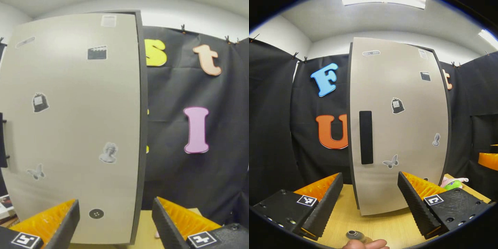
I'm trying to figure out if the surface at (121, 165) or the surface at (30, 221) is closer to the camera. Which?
the surface at (30, 221)
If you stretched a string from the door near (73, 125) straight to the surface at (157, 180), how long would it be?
60.7 cm
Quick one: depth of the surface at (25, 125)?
23.0 cm
